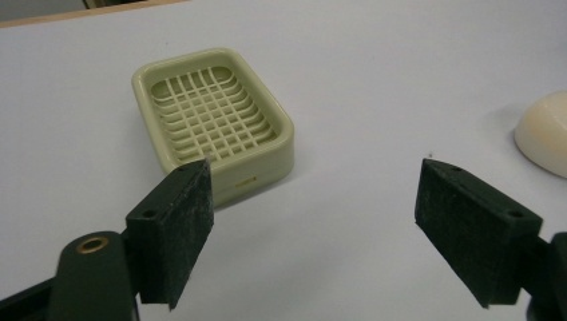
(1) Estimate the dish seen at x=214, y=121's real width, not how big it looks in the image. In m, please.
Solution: around 0.084m
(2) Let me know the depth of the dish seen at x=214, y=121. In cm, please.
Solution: around 20.8cm
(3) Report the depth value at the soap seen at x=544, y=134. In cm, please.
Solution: around 20.0cm
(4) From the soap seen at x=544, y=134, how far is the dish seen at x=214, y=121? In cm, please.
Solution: around 23.1cm
